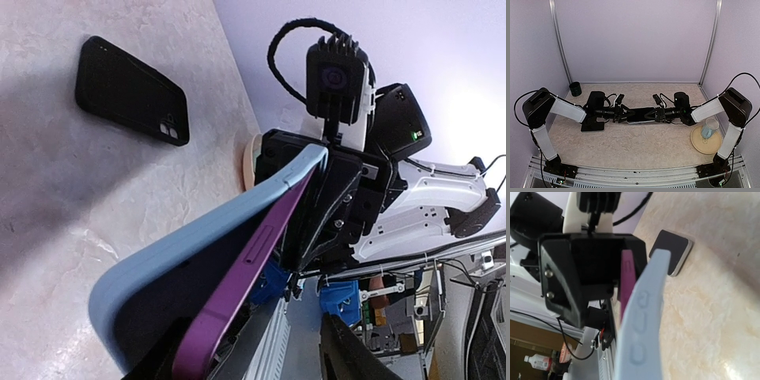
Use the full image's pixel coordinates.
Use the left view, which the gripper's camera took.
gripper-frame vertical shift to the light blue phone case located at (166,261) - Up by 4 centimeters.
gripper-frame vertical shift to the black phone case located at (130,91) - Up by 7 centimeters.
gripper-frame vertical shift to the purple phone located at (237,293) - Up by 3 centimeters.
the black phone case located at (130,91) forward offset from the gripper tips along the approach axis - 19 centimeters.
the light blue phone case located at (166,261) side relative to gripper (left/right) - Left.
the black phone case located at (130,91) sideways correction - Left by 12 centimeters.
